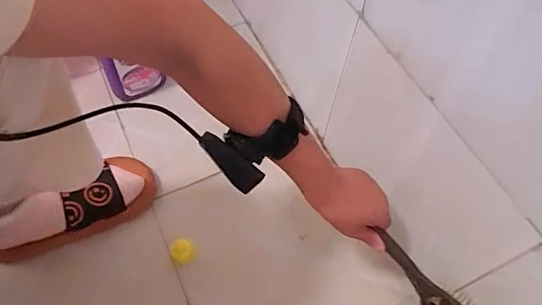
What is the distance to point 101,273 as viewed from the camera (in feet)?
1.963

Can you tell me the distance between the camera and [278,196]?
25.12 inches

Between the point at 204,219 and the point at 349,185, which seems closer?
the point at 349,185

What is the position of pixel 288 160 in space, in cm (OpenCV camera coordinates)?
(1.8, 0.9, 44.2)

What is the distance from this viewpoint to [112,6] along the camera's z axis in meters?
0.282

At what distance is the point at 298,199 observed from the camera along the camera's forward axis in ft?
2.085

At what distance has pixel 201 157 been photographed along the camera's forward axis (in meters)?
0.709

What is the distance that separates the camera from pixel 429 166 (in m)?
0.487

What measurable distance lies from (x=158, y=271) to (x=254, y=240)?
0.142 metres

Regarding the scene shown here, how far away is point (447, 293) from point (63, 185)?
0.450 meters

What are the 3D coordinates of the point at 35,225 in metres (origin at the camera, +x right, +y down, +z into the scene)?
(-0.305, 0.094, 0.552)

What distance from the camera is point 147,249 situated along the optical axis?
1.995 feet

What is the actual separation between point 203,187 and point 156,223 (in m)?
0.086

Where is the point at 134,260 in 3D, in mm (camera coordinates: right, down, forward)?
(-194, 154, 605)

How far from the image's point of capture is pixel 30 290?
22.91 inches

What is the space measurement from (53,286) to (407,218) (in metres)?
0.488

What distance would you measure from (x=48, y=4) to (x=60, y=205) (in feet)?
1.246

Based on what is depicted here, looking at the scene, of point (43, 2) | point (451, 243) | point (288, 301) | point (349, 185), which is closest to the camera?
point (43, 2)

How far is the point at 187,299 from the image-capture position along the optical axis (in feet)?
1.901

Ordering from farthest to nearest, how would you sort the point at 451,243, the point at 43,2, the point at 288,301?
the point at 288,301 > the point at 451,243 > the point at 43,2

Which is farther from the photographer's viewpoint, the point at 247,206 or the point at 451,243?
the point at 247,206

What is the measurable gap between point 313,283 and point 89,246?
0.325 meters

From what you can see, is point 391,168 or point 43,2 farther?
point 391,168
